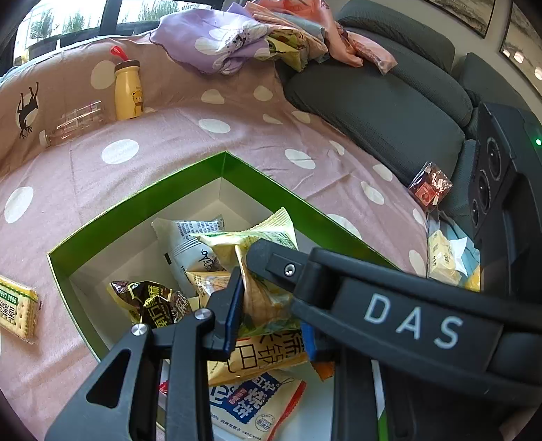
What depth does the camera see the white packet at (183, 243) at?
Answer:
~16.5 centimeters
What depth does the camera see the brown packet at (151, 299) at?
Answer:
~11.4 centimeters
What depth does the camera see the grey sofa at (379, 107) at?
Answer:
~56.2 centimeters
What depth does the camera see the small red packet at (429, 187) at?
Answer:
~47.8 centimeters
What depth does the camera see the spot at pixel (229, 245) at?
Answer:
~11.4 centimeters
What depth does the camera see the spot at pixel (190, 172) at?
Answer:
~19.2 centimeters
